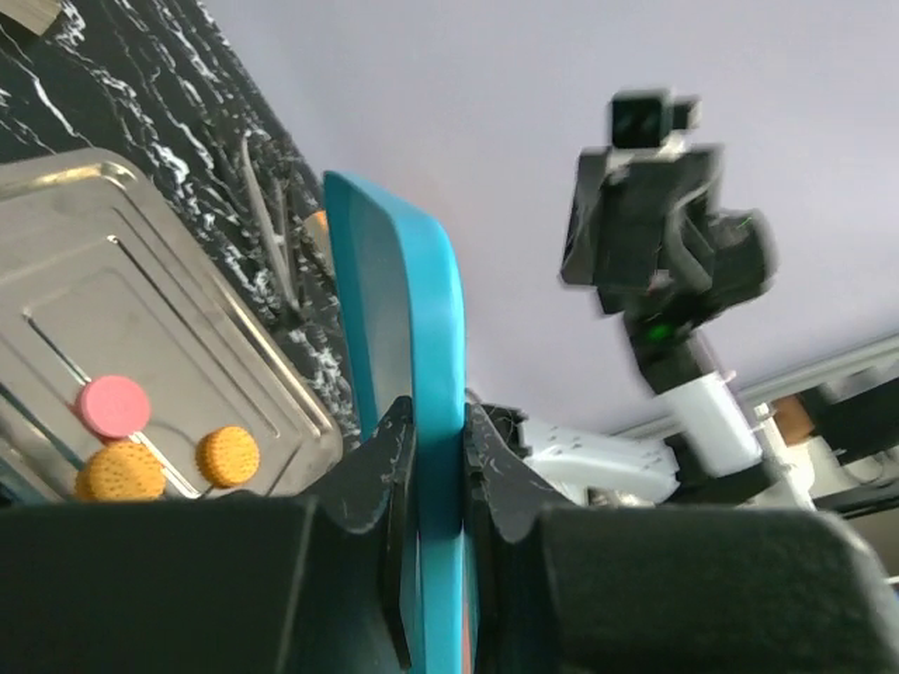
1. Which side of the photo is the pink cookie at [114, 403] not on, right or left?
right
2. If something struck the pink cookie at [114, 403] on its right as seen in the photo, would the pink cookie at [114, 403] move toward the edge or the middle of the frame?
the edge
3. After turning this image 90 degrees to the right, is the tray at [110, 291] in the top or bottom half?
top
